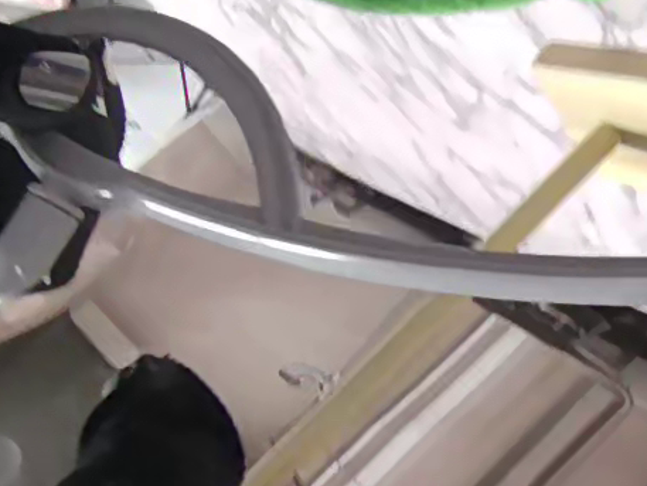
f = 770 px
What's nearer the camera in this picture, point (295, 413) or point (518, 60)?
=> point (518, 60)
Compute the depth of point (409, 133) in camera coordinates. (in millimeters)
=> roughly 629 mm
Looking at this photo, what's the depth of point (38, 148)? (in millimeters)
=> roughly 196 mm
I want to know how far point (200, 166) is from the camera. (in millimeters)
=> roughly 1059 mm
